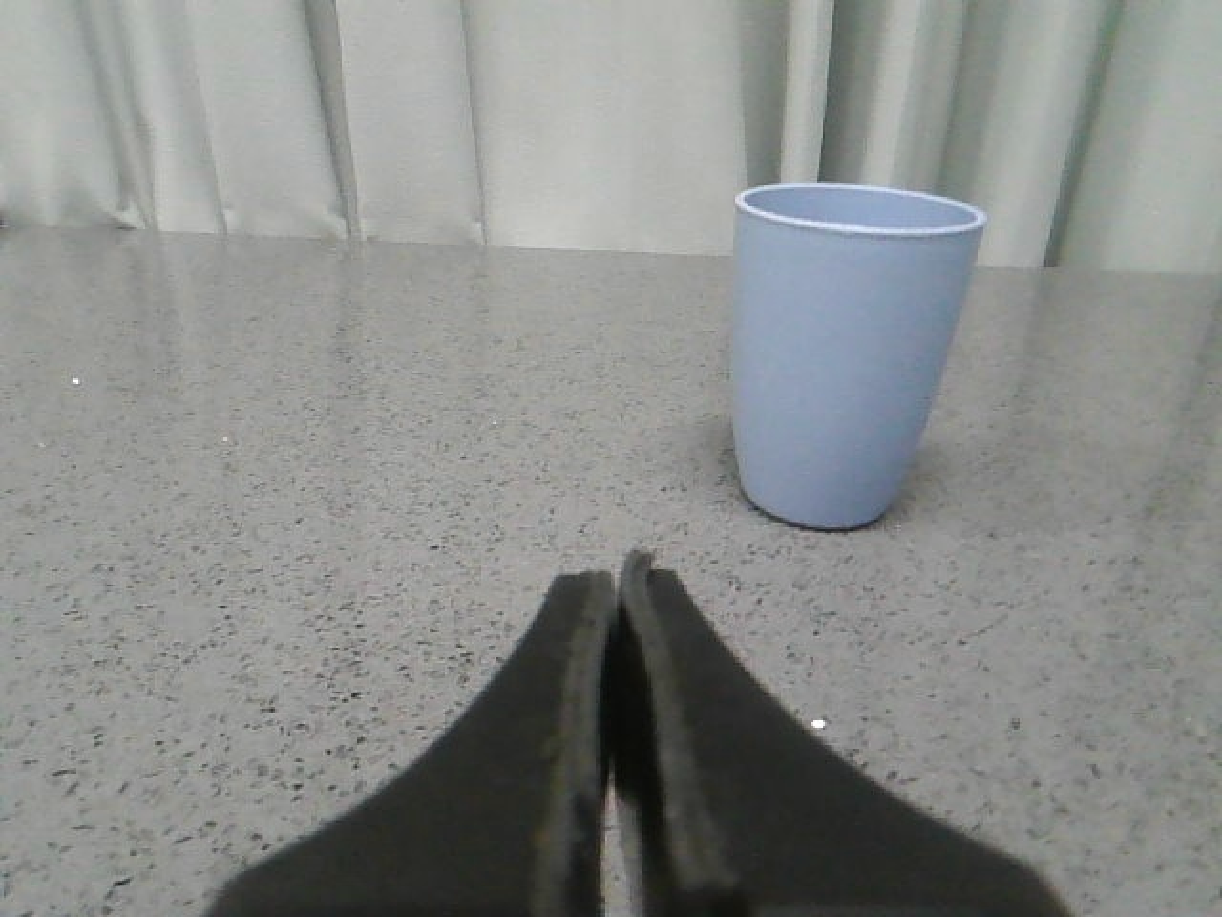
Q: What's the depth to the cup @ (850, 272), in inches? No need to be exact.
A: 11 inches
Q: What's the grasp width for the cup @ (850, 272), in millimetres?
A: 66 millimetres
